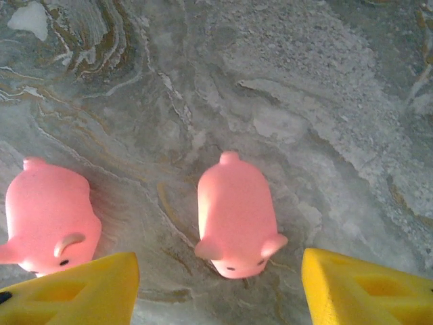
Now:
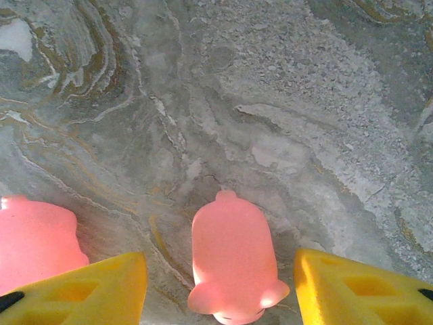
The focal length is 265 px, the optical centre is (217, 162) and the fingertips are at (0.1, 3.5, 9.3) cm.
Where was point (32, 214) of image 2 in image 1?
[50, 176]
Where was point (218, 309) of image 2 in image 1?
[223, 258]
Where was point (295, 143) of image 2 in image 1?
[294, 115]
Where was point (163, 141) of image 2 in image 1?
[170, 113]
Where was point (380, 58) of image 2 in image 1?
[373, 36]
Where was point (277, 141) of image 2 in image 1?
[276, 113]
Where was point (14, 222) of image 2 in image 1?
[34, 181]
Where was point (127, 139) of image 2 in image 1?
[136, 112]
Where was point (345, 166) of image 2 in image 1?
[340, 137]
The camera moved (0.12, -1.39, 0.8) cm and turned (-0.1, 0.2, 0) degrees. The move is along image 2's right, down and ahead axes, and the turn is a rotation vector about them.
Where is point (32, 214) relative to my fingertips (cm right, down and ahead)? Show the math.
Match in image 1: (50, 176)
Lens distortion: small
With the camera's turn undone = (50, 176) rotated by (0.1, -0.2, 0) degrees = (49, 176)
Shift in y = 176 - 214 = -38 px
Pixels from centre = 176 - 162 = 14 px
Depth = (focal length * move down - pixels from centre * move ahead) / shift = (265 * (-1.39) - 14 * 0.8) / (-38) = (-368.35 - 11.2) / (-38) = -379.55 / (-38) = 10.0 cm
Right of the camera = (x - centre x) * depth / focal length = (32 - 217) * 10.0 / 265 = -7.0 cm
Down from the camera = (y - centre y) * depth / focal length = (214 - 162) * 10.0 / 265 = 2.0 cm
From the fingertips = (right, down, depth) - fingertips = (-7.0, 2.0, 10.0) - (0.1, 3.5, 9.3) = (-7.1, -1.5, 0.7) cm
Between the fingers? no
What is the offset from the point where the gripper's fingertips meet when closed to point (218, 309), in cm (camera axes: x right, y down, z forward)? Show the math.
Match in image 1: (223, 258)
Lens distortion: small
With the camera's turn undone = (223, 258) rotated by (0.1, -0.2, 0) degrees = (222, 257)
Shift in y = 257 - 309 = -52 px
Pixels from centre = 257 - 162 = 95 px
Depth = (focal length * move down - pixels from centre * move ahead) / shift = (265 * (-1.39) - 95 * 0.8) / (-52) = (-368.35 - 76) / (-52) = -444.35 / (-52) = 8.5 cm
Right of the camera = (x - centre x) * depth / focal length = (218 - 217) * 8.5 / 265 = 0.0 cm
Down from the camera = (y - centre y) * depth / focal length = (309 - 162) * 8.5 / 265 = 4.7 cm
From the fingertips = (right, down, depth) - fingertips = (0.0, 4.7, 8.5) - (0.1, 3.5, 9.3) = (-0.1, 1.2, -0.8) cm
Between the fingers? yes
